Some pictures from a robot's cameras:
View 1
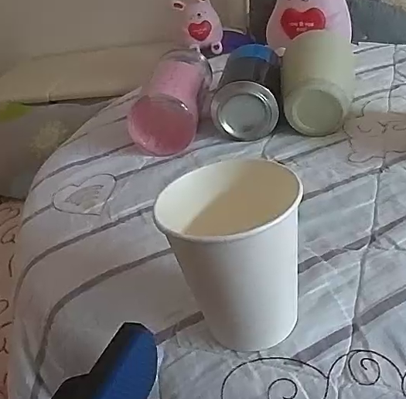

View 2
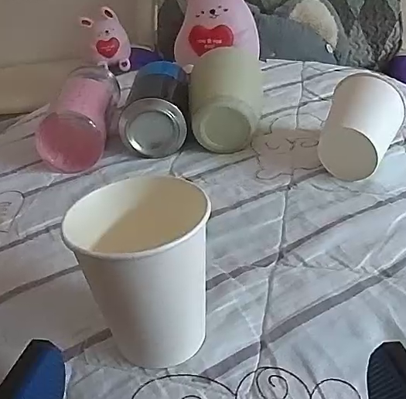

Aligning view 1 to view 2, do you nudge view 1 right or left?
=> left
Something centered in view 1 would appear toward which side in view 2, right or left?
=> left
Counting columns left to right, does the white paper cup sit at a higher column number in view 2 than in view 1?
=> no
